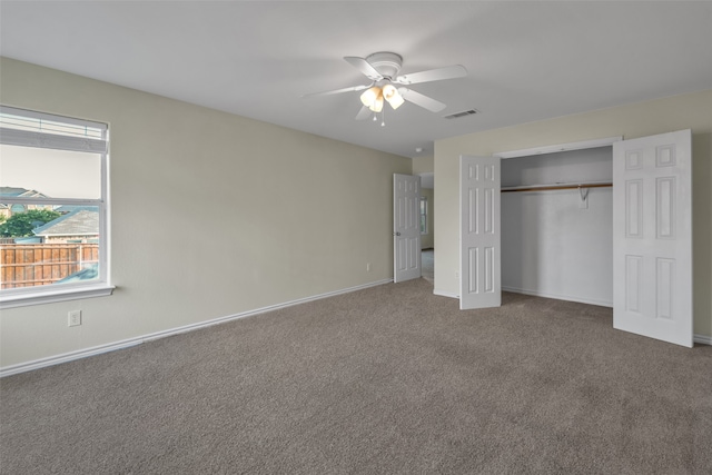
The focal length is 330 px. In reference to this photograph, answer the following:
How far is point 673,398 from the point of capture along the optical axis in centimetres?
212

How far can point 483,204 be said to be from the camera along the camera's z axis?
14.3ft

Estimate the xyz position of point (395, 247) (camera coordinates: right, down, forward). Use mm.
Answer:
(715, 181, 5887)

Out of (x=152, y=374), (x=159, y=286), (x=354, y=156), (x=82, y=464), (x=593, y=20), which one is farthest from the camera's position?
(x=354, y=156)

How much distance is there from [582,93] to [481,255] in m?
2.09

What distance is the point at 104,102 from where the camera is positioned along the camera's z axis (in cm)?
290

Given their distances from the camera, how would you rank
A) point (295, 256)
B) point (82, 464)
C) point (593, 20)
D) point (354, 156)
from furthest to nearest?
point (354, 156), point (295, 256), point (593, 20), point (82, 464)

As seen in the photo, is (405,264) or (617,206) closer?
(617,206)

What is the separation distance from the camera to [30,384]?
2395 millimetres

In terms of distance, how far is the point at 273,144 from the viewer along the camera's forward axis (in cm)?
417

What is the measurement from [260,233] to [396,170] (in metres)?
3.04

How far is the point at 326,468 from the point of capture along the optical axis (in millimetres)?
1577

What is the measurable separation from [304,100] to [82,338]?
3.00 meters

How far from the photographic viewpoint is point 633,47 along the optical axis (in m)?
2.32

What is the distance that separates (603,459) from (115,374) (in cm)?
323

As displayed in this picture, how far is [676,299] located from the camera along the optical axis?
119 inches

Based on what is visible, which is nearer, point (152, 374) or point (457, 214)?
point (152, 374)

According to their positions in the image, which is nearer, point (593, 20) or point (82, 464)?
point (82, 464)

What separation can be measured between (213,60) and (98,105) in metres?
1.25

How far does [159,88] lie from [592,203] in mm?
5316

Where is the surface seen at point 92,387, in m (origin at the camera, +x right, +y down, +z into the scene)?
(-1.90, 1.08, 2.34)

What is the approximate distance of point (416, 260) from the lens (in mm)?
6371

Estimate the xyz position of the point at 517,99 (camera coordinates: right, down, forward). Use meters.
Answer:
(1.67, -1.42, 3.36)
